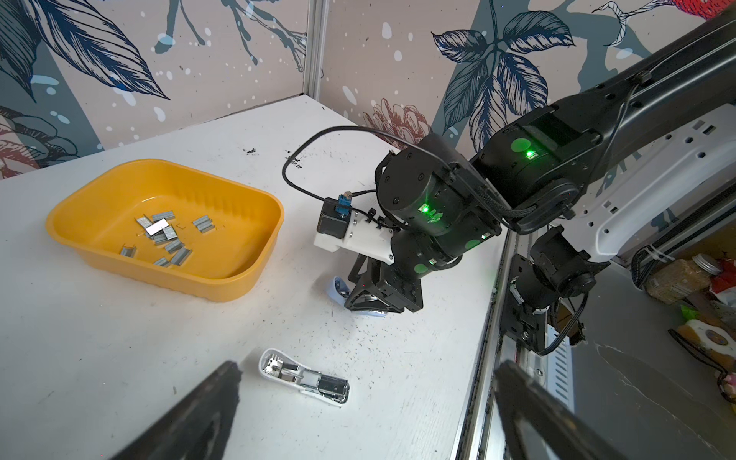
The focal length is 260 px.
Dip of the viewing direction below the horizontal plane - 44°
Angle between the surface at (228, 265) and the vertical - 89°
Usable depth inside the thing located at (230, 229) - 64 mm
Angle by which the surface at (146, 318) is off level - 0°
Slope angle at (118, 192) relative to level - 84°
